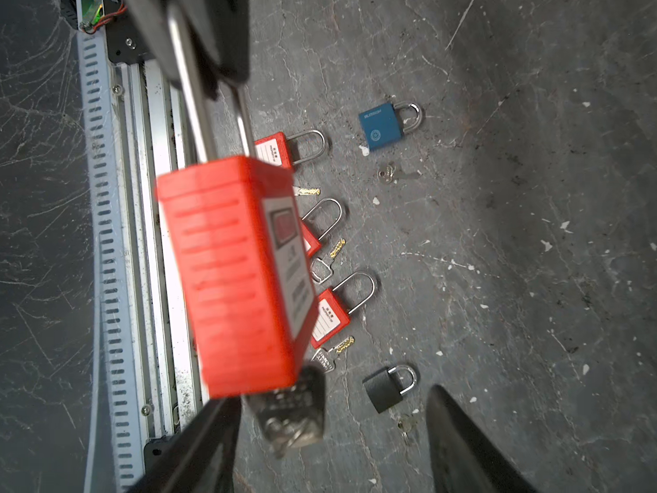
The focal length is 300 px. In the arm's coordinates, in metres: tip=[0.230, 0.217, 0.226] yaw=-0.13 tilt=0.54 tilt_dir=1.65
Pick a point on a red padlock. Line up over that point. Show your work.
Red padlock: pixel (334, 320)
Spot straight below the gripper: (329, 398)
Offset right in the image ≈ -0.020 m
Offset up in the image ≈ -0.023 m, after correcting for the viewing angle (in raw pixels, the point is above the landing spot)
Image right, in the arm's axes = (cos(yaw), sin(yaw)) = (cos(-0.13), sin(-0.13)) = (0.992, -0.130)
Image up, in the arm's axes = (-sin(yaw), cos(yaw)) = (0.130, 0.992)
Move = offset right * image right + offset up * image up = -0.020 * (0.992, -0.130) + (-0.023) * (0.130, 0.992) = (-0.023, -0.020) m
New position = tip + move = (0.230, 0.217) + (-0.023, -0.020) = (0.207, 0.197) m
Length of the move = sqrt((-0.023)^2 + (-0.020)^2) = 0.030 m
Lined up before moving (within 0.02 m)? 0.030 >= 0.02, so no
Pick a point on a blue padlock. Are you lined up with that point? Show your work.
Blue padlock: pixel (379, 121)
Spot straight below the gripper: (329, 398)
Offset right in the image ≈ 0.025 m
Offset up in the image ≈ 0.164 m
Image right, in the arm's axes = (cos(yaw), sin(yaw)) = (cos(-0.13), sin(-0.13)) = (0.992, -0.130)
Image up, in the arm's axes = (-sin(yaw), cos(yaw)) = (0.130, 0.992)
Move = offset right * image right + offset up * image up = 0.025 * (0.992, -0.130) + 0.164 * (0.130, 0.992) = (0.046, 0.159) m
New position = tip + move = (0.230, 0.217) + (0.046, 0.159) = (0.276, 0.376) m
Length of the move = sqrt(0.046^2 + 0.159^2) = 0.166 m
Lined up (within 0.02 m)? 0.166 >= 0.02, so no
